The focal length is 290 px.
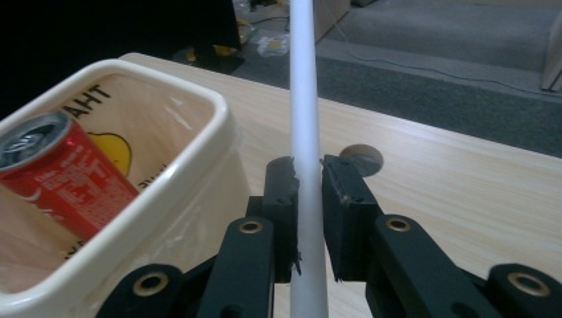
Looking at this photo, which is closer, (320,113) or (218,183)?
(218,183)

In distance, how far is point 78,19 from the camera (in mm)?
1090

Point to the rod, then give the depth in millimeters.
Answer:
[305, 133], 111 millimeters

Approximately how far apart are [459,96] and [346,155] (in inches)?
48.43

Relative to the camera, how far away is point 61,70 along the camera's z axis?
1079 mm

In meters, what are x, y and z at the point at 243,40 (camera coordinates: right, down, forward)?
(-0.239, -0.760, 1.843)

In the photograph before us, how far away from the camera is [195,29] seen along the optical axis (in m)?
1.547

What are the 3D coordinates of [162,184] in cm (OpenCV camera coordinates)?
(-6.1, 1.3, 14.9)

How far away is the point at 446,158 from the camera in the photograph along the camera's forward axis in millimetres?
312

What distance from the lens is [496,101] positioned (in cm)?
124.3

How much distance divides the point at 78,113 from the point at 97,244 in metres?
0.163

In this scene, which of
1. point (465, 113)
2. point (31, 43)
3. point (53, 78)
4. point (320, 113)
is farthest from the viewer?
point (465, 113)

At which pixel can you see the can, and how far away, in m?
(56, 179), 0.181 m

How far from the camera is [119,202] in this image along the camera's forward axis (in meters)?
0.222

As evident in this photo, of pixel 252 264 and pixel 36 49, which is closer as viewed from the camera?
pixel 252 264

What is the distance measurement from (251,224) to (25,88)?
130.3 cm

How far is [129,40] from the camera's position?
1.305 meters

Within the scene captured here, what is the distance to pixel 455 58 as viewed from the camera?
1.475 metres

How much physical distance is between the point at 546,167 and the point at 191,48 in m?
1.764
